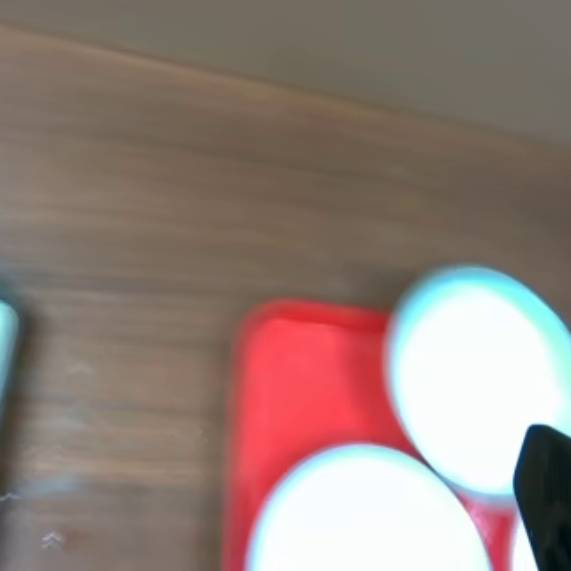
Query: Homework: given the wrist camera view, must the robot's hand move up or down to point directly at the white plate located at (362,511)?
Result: down
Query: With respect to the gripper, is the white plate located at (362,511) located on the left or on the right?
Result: right
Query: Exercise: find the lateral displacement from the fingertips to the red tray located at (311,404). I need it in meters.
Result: 0.062 right
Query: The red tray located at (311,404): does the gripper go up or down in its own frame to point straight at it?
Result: down
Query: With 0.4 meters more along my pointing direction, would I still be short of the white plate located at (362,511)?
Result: no
